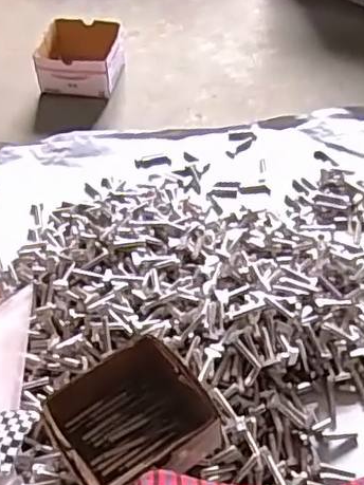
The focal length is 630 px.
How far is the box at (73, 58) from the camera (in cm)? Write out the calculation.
Edge pixels: (33, 58), (124, 58)
True size ≈ 18.4 cm
Size in pixels = 124 − 33 = 91 px
Depth = focal length × true size ÷ size in pixels = 630 × 18.4 ÷ 91 = 127.4 cm
